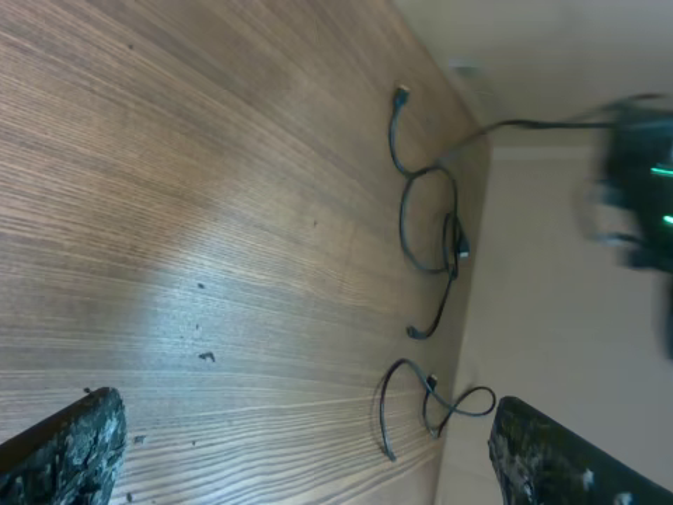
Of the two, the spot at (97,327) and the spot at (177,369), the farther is the spot at (177,369).
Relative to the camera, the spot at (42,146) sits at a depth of 26.4cm.
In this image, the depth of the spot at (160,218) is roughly 33.6cm.
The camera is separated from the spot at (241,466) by 43.3cm.
